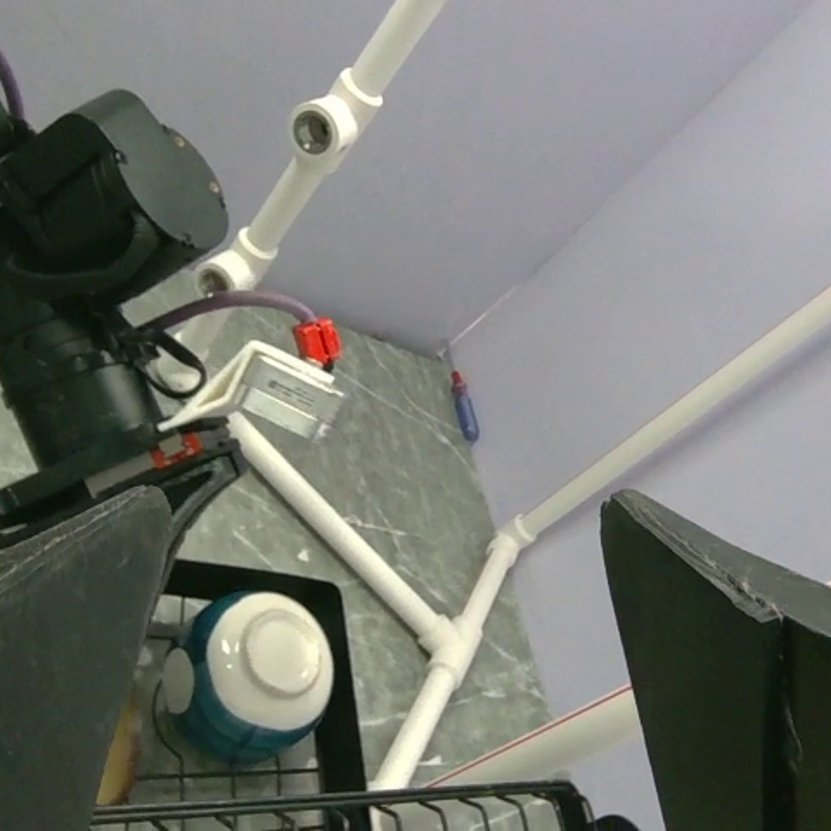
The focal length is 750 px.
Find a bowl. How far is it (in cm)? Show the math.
Location: (250, 658)
Edges: (186, 740), (311, 615)
Span in pixels = √((311 − 186)² + (740 − 615)²) = 177 px
True span ≈ 10.9 cm
Distance = focal length × true span ÷ span in pixels = 750 × 10.9 ÷ 177 = 46.2 cm
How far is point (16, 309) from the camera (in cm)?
30.4
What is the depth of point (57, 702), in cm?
10.4
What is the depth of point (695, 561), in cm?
10.2
